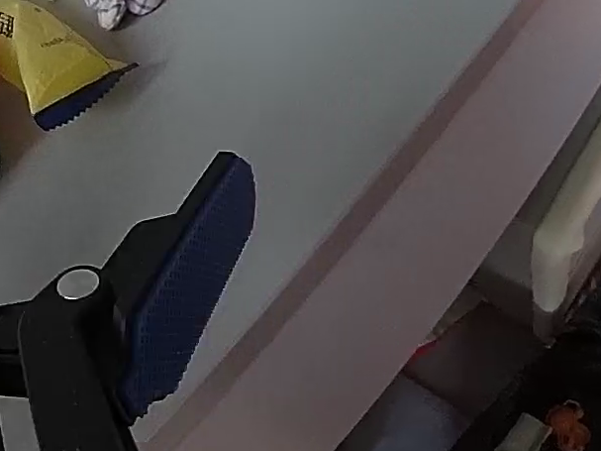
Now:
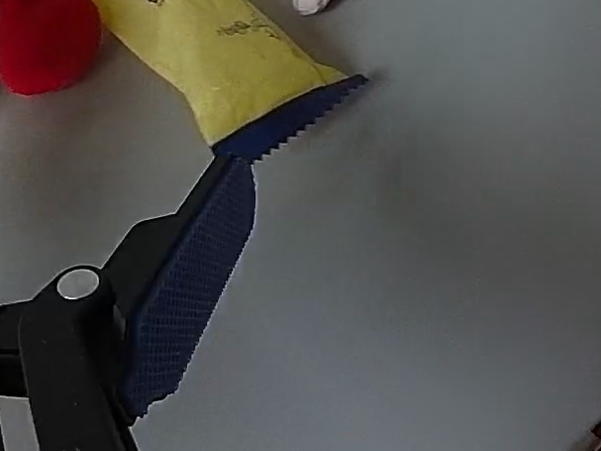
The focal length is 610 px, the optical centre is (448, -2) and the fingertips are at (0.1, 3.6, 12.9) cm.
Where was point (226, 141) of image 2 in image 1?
[42, 113]
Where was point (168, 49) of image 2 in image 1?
[16, 65]
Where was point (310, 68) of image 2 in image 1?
[101, 62]
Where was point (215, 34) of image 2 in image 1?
[39, 47]
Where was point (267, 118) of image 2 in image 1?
[71, 97]
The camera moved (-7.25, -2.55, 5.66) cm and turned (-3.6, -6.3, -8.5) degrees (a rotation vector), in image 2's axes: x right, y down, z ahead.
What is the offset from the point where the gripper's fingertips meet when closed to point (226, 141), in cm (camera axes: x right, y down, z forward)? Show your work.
In image 1: (42, 113)
Lens distortion: large, but it mostly cancels out here
Corrected for the turn = (42, 113) rotated by (3.6, 6.3, 8.5) degrees = (126, 16)
Disparity in y = 16 - 141 = -125 px
Pixels from centre = 16 - (-2) = 18 px
Depth = (focal length * move down - pixels from centre * move ahead) / disparity = (610 * (-2.55) - 18 * 5.66) / (-125) = (-1555.5 - 101.88) / (-125) = -1657.38 / (-125) = 13.3 cm
Right of the camera ≈ -5.2 cm
Down from the camera ≈ 3.3 cm
Offset = (right, down, depth) - fingertips = (-5.2, 3.3, 13.3) - (0.1, 3.6, 12.9) = (-5.3, -0.3, 0.4) cm
If I closed now, would that point be between the fingertips? no
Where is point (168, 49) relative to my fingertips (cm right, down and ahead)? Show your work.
In image 1: (16, 65)
Lens distortion: large, but it mostly cancels out here
Corrected for the turn = (16, 65) rotated by (3.6, 6.3, 8.5) degrees = (108, -32)
Disparity in y = -32 - 49 = -81 px
Pixels from centre = -32 - (-2) = -30 px
Depth = (focal length * move down - pixels from centre * move ahead) / disparity = (610 * (-2.55) - (-30) * 5.66) / (-81) = (-1555.5 - (-169.8)) / (-81) = -1385.7 / (-81) = 17.1 cm
Right of the camera ≈ -8.5 cm
Down from the camera ≈ 1.6 cm
Offset = (right, down, depth) - fingertips = (-8.5, 1.6, 17.1) - (0.1, 3.6, 12.9) = (-8.6, -2.0, 4.2) cm
If I closed now, would that point be between the fingertips? no
